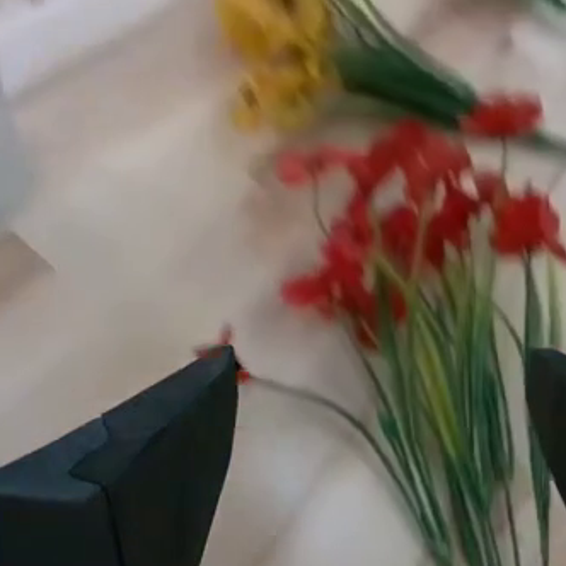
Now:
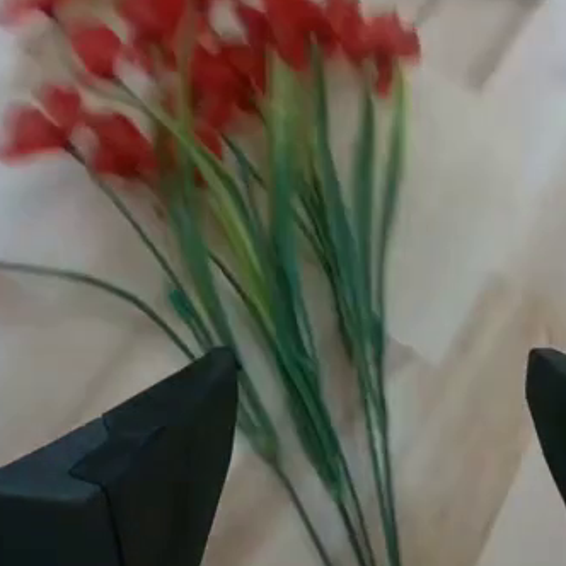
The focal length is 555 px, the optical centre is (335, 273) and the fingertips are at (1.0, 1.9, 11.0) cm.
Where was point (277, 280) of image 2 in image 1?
[461, 413]
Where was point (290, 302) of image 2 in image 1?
[471, 435]
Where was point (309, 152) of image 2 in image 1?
[488, 305]
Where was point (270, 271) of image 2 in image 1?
[457, 405]
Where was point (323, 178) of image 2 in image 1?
[496, 328]
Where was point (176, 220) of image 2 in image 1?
[393, 356]
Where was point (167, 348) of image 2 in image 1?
[373, 462]
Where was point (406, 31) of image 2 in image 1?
[553, 214]
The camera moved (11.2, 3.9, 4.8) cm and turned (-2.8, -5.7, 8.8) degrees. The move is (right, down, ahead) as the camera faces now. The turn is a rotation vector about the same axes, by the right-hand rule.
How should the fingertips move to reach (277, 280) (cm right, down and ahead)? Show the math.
In image 1: (461, 413)
Lens distortion: small
Without the rotation = (461, 413) rotated by (2.8, 5.7, -8.8) degrees = (537, 363)
Shift in x = 537 - 277 = 260 px
Pixels from centre = 537 - 335 = 202 px
Depth = (focal length * move right - pixels from centre * move ahead) / shift = (555 * 11.2 - 202 * 4.8) / 260 = (6216 - 969.6) / 260 = 5246.4 / 260 = 20.2 cm
Right of the camera = (x - centre x) * depth / focal length = (277 - 335) * 20.2 / 555 = -2.1 cm
Down from the camera = (y - centre y) * depth / focal length = (280 - 273) * 20.2 / 555 = 0.3 cm
From the fingertips = (right, down, depth) - fingertips = (-2.1, 0.3, 20.2) - (1.0, 1.9, 11.0) = (-3.1, -1.6, 9.2) cm
Would closing now pinch that exact spot? no
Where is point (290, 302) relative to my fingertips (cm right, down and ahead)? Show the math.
In image 1: (471, 435)
Lens distortion: small
Without the rotation = (471, 435) rotated by (2.8, 5.7, -8.8) degrees = (551, 383)
Shift in x = 551 - 290 = 261 px
Pixels from centre = 551 - 335 = 216 px
Depth = (focal length * move right - pixels from centre * move ahead) / shift = (555 * 11.2 - 216 * 4.8) / 261 = (6216 - 1036.8) / 261 = 5179.2 / 261 = 19.8 cm
Right of the camera = (x - centre x) * depth / focal length = (290 - 335) * 19.8 / 555 = -1.6 cm
Down from the camera = (y - centre y) * depth / focal length = (302 - 273) * 19.8 / 555 = 1.0 cm
From the fingertips = (right, down, depth) - fingertips = (-1.6, 1.0, 19.8) - (1.0, 1.9, 11.0) = (-2.6, -0.9, 8.8) cm
Would closing now pinch that exact spot? no
